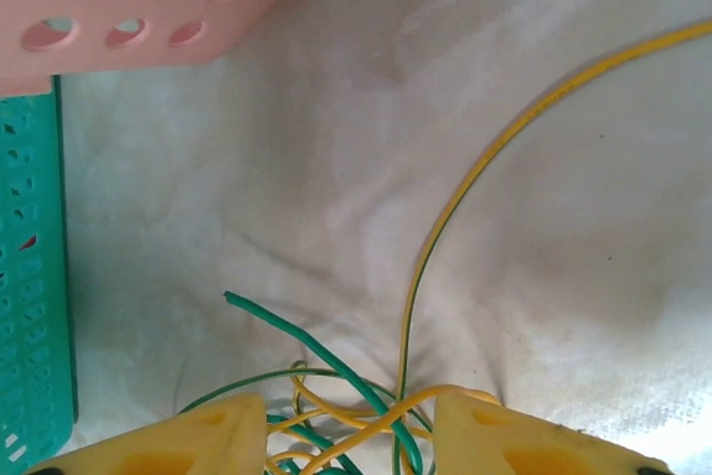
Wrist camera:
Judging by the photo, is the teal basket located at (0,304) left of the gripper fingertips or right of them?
Left.

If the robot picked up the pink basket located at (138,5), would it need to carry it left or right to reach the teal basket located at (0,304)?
Left.

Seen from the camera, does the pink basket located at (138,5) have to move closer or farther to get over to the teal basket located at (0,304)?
Farther.

